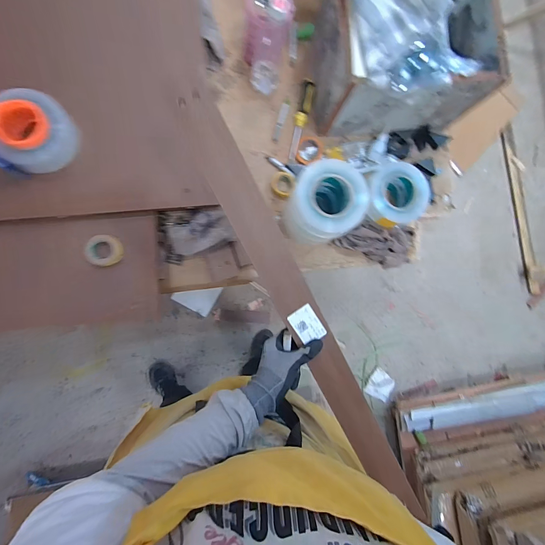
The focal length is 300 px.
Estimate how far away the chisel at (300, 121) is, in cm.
74.1
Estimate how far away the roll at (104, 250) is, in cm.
59.3
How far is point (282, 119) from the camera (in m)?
0.741
